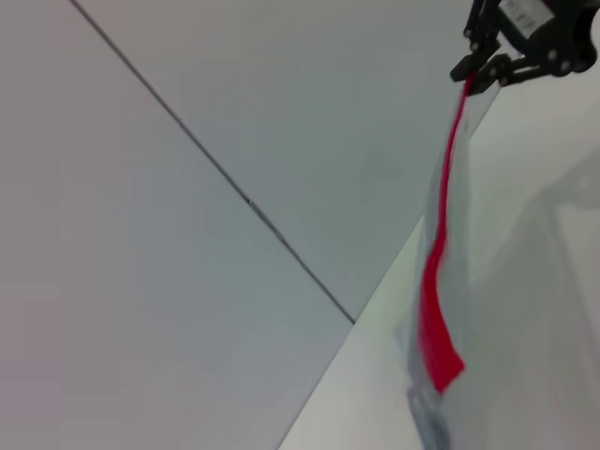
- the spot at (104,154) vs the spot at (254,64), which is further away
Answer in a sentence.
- The spot at (254,64) sits farther back.
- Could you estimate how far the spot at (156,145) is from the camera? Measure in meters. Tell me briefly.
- 0.382 meters or so.
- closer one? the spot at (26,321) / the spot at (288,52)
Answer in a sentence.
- The spot at (26,321) sits closer.
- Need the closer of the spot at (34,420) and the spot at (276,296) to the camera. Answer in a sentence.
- The spot at (34,420) is the nearer one.
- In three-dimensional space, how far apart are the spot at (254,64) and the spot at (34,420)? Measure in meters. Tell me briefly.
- Just about 0.280 meters.
